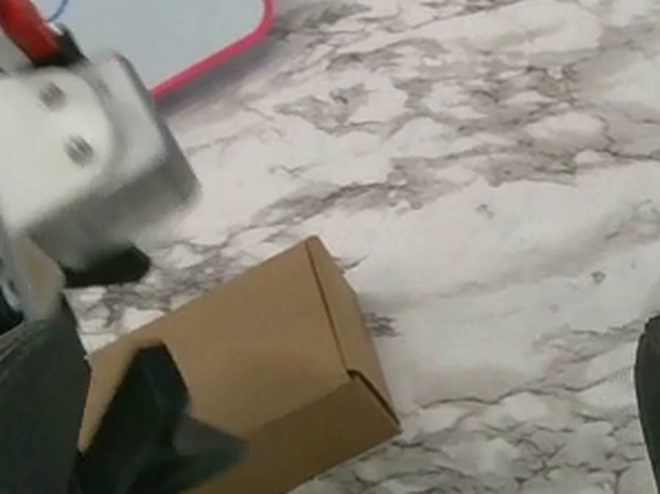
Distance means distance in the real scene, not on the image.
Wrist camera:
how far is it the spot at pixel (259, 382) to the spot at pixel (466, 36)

My estimate is 283 mm.

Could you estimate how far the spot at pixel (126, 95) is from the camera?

About 234 mm from the camera.

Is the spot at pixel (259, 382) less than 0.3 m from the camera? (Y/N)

N

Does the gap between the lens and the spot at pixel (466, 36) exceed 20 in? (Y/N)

Y

